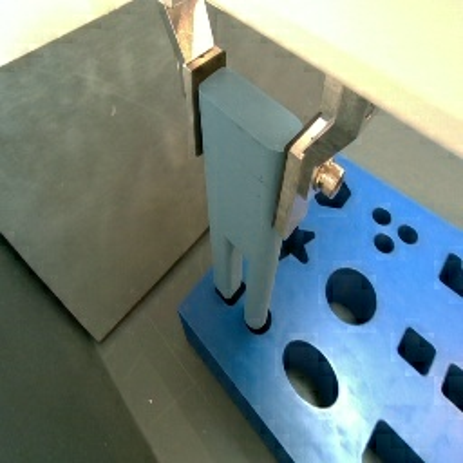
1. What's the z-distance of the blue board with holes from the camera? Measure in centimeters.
21.9 centimeters
